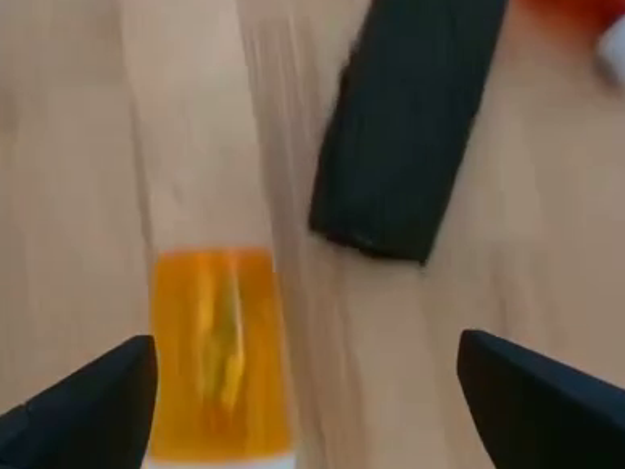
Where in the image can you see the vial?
(218, 365)

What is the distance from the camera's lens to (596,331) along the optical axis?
0.575ft

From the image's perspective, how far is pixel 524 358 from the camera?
0.092m

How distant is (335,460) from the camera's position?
168mm

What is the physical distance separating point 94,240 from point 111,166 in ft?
0.094

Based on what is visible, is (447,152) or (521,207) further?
(521,207)

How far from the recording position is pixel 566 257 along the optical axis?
0.591 ft

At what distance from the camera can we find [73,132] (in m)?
0.192

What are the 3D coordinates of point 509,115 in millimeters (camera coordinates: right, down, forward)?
(68, -41, 191)

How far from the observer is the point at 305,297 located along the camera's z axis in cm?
17.9

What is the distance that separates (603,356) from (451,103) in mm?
95

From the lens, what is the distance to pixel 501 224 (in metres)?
0.183

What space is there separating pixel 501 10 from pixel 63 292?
0.169m

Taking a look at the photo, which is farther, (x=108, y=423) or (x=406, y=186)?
(x=406, y=186)

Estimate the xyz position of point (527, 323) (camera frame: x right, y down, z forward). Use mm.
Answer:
(69, 29, 176)

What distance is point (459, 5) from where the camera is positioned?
6.19 inches

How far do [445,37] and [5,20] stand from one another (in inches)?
6.77
